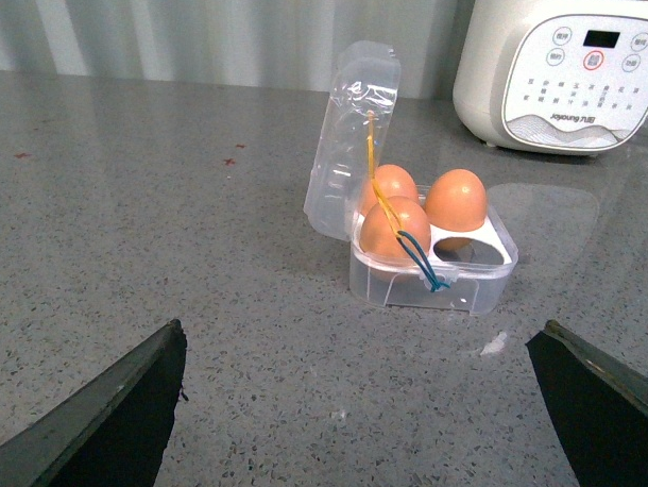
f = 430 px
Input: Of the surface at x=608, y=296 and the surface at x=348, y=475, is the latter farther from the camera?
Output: No
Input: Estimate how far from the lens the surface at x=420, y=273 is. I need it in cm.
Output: Looking through the camera, the surface at x=420, y=273 is about 23.6 cm away.
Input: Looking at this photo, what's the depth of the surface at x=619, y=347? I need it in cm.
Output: From where the picture was taken, the surface at x=619, y=347 is about 24.1 cm away.
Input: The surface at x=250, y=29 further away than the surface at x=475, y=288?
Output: Yes
